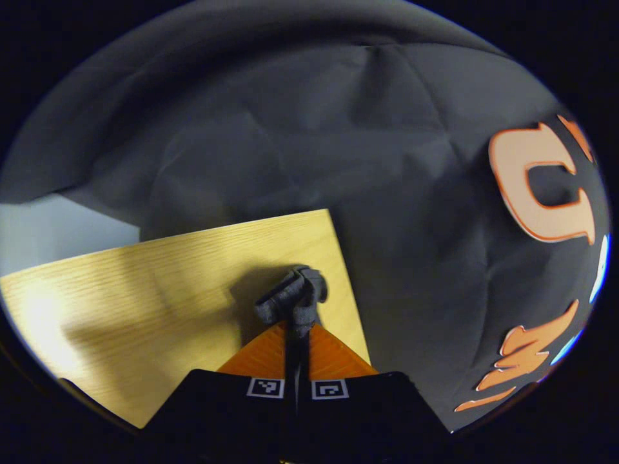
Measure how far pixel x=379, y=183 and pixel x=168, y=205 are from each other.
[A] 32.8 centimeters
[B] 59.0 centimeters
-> B
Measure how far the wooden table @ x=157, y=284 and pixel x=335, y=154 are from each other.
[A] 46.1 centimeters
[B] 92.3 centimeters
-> A
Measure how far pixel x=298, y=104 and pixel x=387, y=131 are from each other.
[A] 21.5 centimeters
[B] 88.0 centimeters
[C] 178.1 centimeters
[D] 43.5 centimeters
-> A
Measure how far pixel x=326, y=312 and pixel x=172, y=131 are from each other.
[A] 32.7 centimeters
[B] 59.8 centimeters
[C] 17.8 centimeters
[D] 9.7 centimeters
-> B
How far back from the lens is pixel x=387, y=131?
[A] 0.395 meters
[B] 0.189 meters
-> A
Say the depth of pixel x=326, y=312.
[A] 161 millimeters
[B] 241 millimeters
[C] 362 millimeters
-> C
